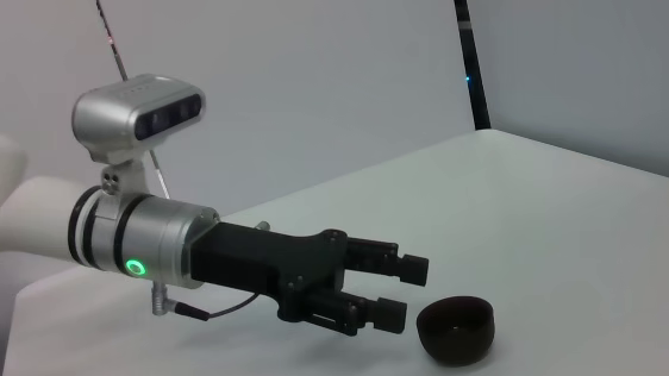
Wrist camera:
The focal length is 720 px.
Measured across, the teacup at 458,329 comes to 2.0 inches.
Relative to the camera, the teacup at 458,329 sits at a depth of 19.5 inches.
